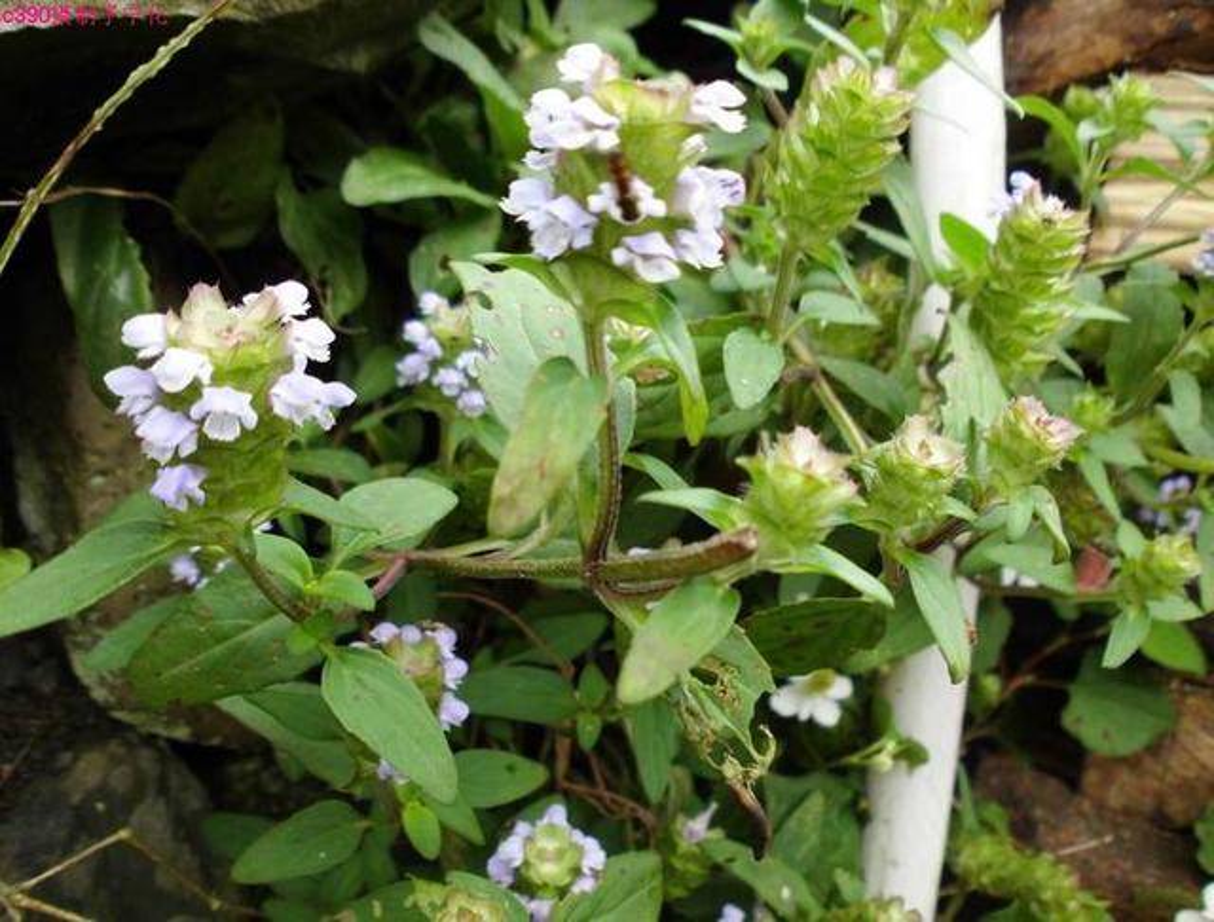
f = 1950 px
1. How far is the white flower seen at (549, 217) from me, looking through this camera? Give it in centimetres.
25.1
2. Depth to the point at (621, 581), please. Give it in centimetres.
28.2
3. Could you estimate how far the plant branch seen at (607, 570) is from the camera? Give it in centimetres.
28.2
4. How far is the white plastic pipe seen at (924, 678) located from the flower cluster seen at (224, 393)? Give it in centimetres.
17.9
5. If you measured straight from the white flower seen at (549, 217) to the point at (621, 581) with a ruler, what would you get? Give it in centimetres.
5.9
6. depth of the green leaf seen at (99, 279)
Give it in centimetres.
36.7
